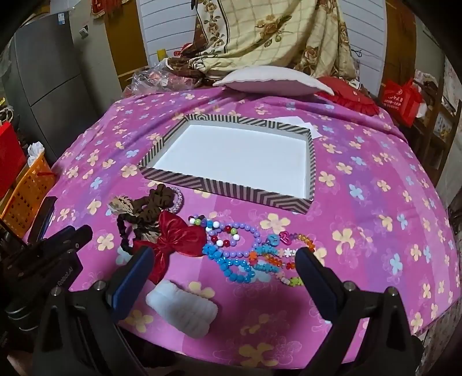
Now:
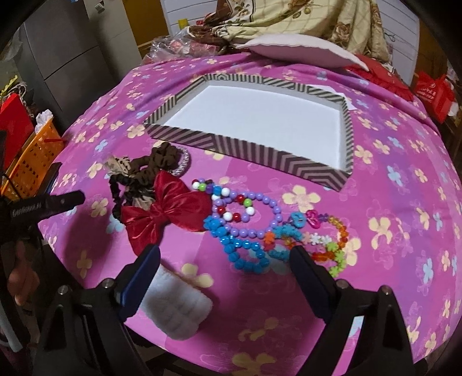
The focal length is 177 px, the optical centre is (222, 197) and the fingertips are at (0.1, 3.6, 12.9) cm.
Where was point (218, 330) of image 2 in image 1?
[223, 329]
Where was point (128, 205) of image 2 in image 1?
[138, 239]
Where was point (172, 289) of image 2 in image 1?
[187, 300]
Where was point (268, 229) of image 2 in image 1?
[251, 249]
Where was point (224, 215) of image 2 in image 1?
[217, 242]
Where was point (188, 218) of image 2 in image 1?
[189, 247]
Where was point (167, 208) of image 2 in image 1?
[171, 240]
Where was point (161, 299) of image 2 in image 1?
[181, 308]
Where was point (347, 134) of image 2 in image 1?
[311, 165]
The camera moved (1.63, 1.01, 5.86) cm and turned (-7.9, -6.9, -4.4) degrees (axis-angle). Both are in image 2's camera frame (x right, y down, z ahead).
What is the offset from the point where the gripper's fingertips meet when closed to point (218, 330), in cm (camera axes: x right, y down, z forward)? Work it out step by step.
In image 1: (223, 329)
Lens distortion: too large to triangulate
Depth by eye ≈ 13.4 cm
Right of the camera ≈ -0.4 cm
Down from the camera ≈ 12.6 cm
Offset = (right, down, depth) - fingertips = (-0.4, 12.6, 13.4) - (0.1, 3.6, 12.9) = (-0.5, 9.0, 0.5) cm
Would the fingertips close on that exact spot? no
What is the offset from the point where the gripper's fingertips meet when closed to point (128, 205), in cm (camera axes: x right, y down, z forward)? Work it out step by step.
In image 1: (138, 239)
Lens distortion: noticeable, but triangulation still works here
Corrected for the turn = (138, 239) rotated by (7.9, 6.9, 4.4) degrees = (162, 207)
Parallax in x = 162 - 128 = 34 px
Pixels from centre = 162 - 222 = -60 px
Depth = (focal length × move right - pixels from centre × move ahead) / parallax = (177 × 1.63 - (-60) × 5.86) / 34 = (288.51 - (-351.6)) / 34 = 640.11 / 34 = 18.8 cm
Right of the camera ≈ -11.1 cm
Down from the camera ≈ 0.9 cm
Offset = (right, down, depth) - fingertips = (-11.1, 0.9, 18.8) - (0.1, 3.6, 12.9) = (-11.2, -2.7, 5.9) cm
Would the fingertips close on that exact spot? no
